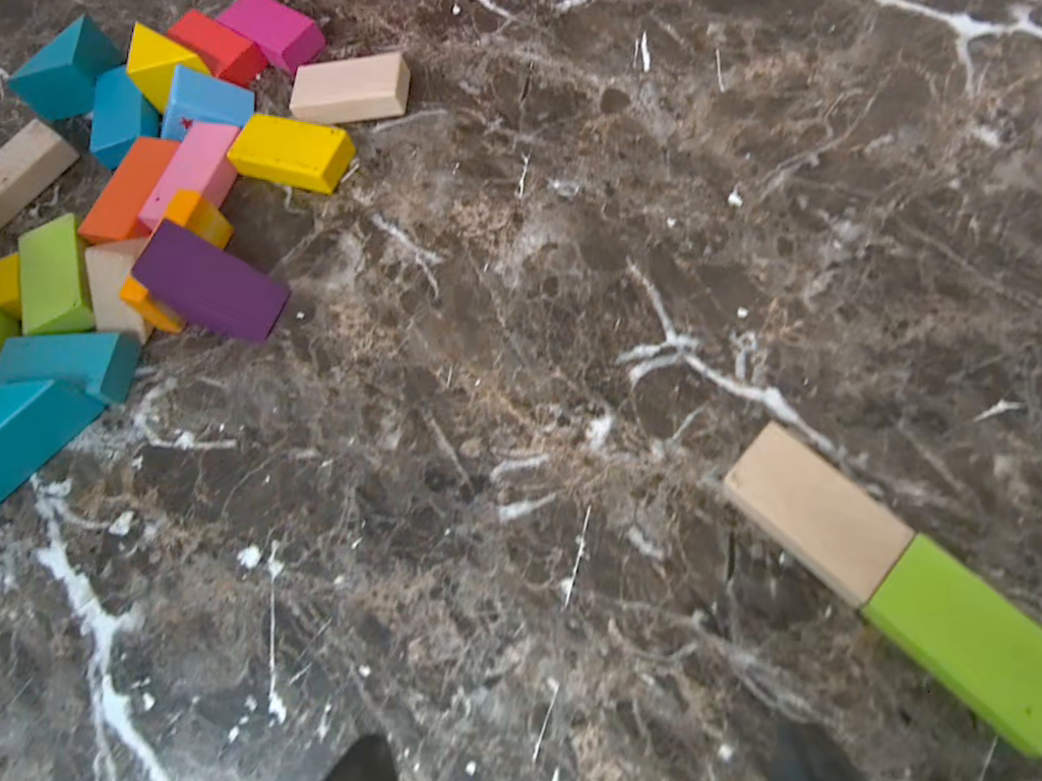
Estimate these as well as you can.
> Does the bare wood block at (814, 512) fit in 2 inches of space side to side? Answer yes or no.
Yes
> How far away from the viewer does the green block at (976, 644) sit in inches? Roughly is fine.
About 8 inches
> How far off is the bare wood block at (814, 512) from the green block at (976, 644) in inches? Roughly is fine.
About 2 inches
